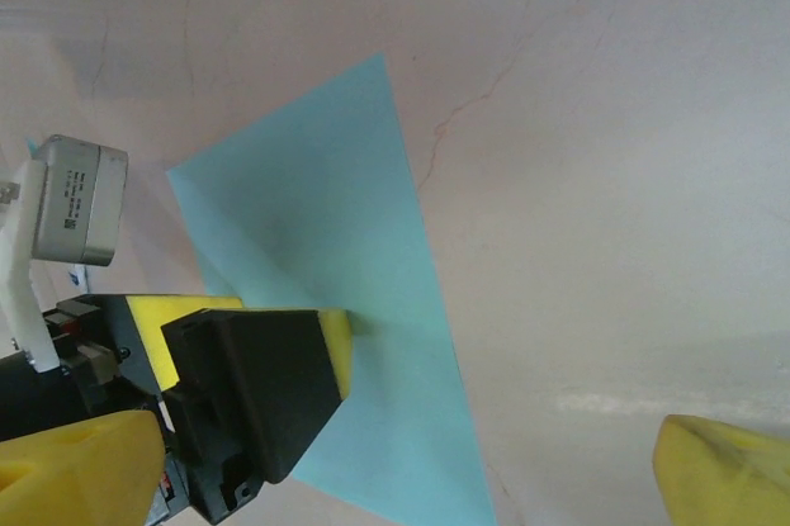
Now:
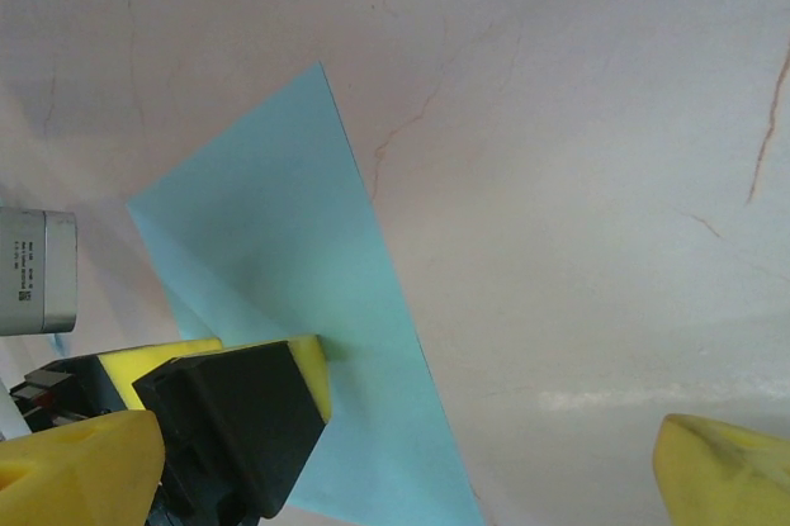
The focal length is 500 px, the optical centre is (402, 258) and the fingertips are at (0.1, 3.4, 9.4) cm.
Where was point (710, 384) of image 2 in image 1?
[786, 404]
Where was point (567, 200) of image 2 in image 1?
[646, 193]
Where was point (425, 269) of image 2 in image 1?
[471, 254]
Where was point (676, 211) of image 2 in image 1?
[773, 213]
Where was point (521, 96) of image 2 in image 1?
[607, 78]
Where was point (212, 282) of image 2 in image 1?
[244, 248]
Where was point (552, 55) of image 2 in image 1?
[647, 34]
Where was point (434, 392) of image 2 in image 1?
[463, 380]
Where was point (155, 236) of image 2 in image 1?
[192, 202]
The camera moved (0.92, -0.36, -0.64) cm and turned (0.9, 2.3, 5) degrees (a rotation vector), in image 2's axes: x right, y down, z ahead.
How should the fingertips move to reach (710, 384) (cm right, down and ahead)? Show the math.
Match in image 1: (786, 404)
Lens distortion: small
Corrected for the turn = (786, 404) rotated by (-0.9, -2.3, -5) degrees = (768, 376)
Disparity in x = 768 − 710 = 58 px
Pixels from centre = 768 − 402 = 366 px
Depth = (focal length × move right − pixels from centre × move ahead) ÷ disparity = (500 × 0.92 − 366 × (-0.64)) ÷ 58 = (460 − (-234.24)) ÷ 58 = 694.24 ÷ 58 = 12.0 cm
Right of the camera = (x − centre x) × depth ÷ focal length = (710 − 402) × 12.0 ÷ 500 = 7.4 cm
Down from the camera = (y − centre y) × depth ÷ focal length = (384 − 258) × 12.0 ÷ 500 = 3.0 cm
From the fingertips = (right, down, depth) − fingertips = (7.4, 3.0, 12.0) − (0.1, 3.4, 9.4) = (7.3, -0.4, 2.6) cm
Would the fingertips close on that exact spot? no
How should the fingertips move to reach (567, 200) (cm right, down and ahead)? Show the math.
Match in image 1: (646, 193)
Lens distortion: small
Corrected for the turn = (646, 193) rotated by (-0.9, -2.3, -5) degrees = (615, 182)
Disparity in x = 615 − 567 = 48 px
Pixels from centre = 615 − 402 = 213 px
Depth = (focal length × move right − pixels from centre × move ahead) ÷ disparity = (500 × 0.92 − 213 × (-0.64)) ÷ 48 = (460 − (-136.32)) ÷ 48 = 596.32 ÷ 48 = 12.4 cm
Right of the camera = (x − centre x) × depth ÷ focal length = (567 − 402) × 12.4 ÷ 500 = 4.1 cm
Down from the camera = (y − centre y) × depth ÷ focal length = (200 − 258) × 12.4 ÷ 500 = -1.4 cm
From the fingertips = (right, down, depth) − fingertips = (4.1, -1.4, 12.4) − (0.1, 3.4, 9.4) = (4.0, -4.8, 3.0) cm
Would the fingertips close on that exact spot? no
